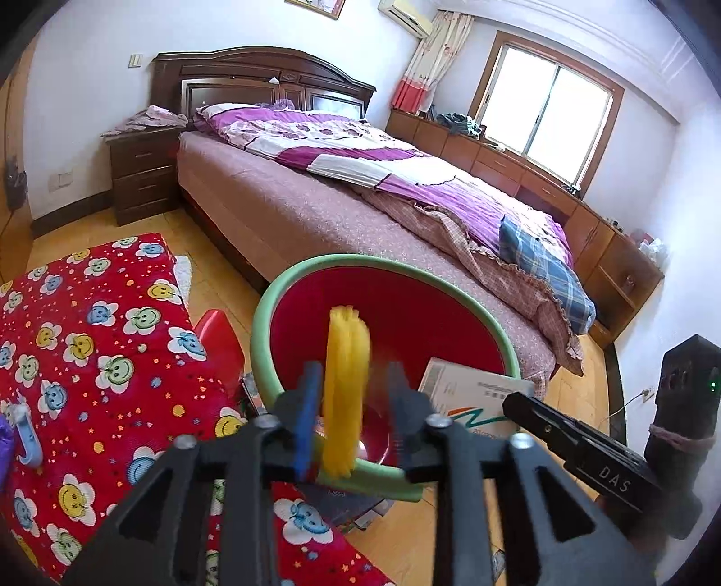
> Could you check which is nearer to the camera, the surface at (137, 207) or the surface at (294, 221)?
The surface at (294, 221) is nearer.
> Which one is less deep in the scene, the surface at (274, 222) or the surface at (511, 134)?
That would be the surface at (274, 222).
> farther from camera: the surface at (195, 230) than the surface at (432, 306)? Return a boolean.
true
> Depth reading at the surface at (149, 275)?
It's about 23.0 centimeters away.
